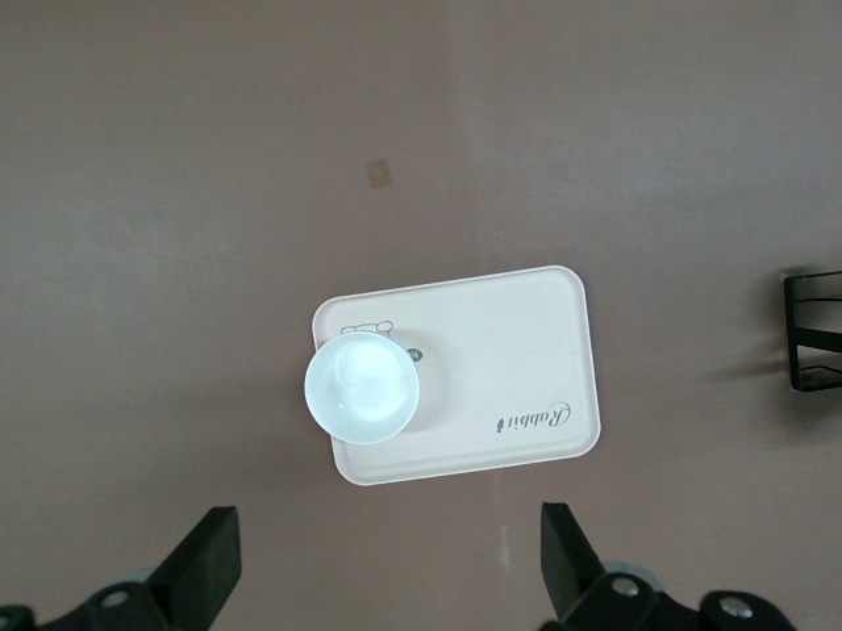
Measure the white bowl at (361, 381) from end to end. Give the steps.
Actual size ≈ 11.8 cm
Opposite edges: (305, 387), (419, 387)
Apparent size = 419 − 305 = 114 px
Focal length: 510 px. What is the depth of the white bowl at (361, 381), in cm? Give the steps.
Depth = focal length × actual size ÷ apparent size = 510 × 11.8 ÷ 114 = 52.8 cm
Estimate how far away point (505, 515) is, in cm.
59.5
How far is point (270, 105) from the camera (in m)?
0.556
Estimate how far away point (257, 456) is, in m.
0.594
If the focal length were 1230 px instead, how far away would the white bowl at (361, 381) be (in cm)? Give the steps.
Depth = focal length × actual size ÷ apparent size = 1230 × 11.8 ÷ 114 = 127.3 cm
